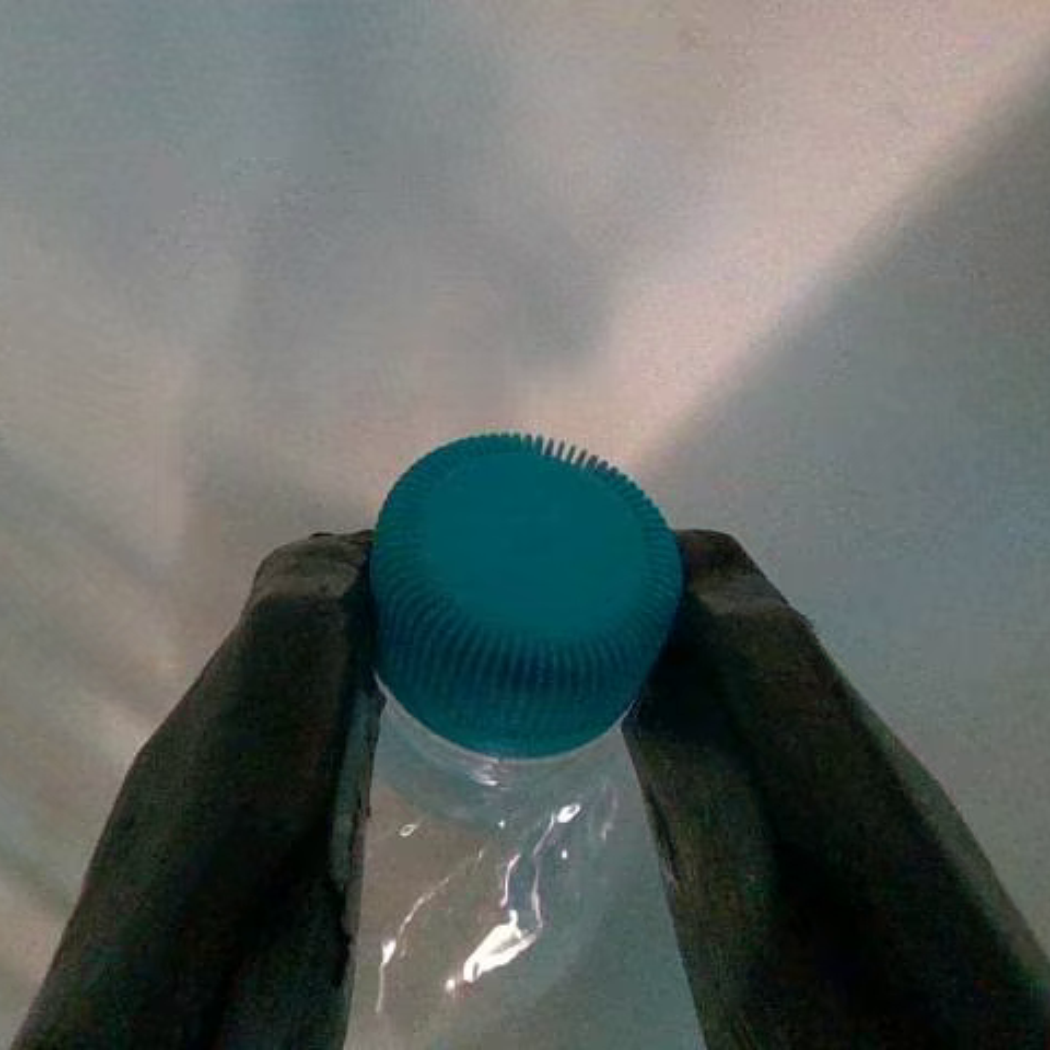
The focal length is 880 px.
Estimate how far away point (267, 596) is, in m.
0.078
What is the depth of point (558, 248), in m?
0.160
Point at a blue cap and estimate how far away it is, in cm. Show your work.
Location: (526, 563)
Opposite edges: (445, 735), (581, 451)
Size in the image = √((581 − 445)² + (735 − 451)²) = 315 px
Actual size ≈ 3.1 cm
Depth = focal length × actual size / size in the image = 880 × 3.1 / 315 = 8.7 cm
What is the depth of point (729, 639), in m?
0.071
